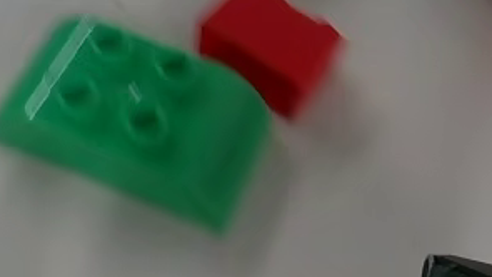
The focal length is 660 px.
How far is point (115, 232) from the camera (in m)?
0.159
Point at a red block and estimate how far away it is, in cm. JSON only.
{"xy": [284, 50], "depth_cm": 15.6}
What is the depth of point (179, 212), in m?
0.155
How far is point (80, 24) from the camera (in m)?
0.161
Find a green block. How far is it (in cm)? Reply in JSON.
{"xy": [150, 119], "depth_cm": 14.7}
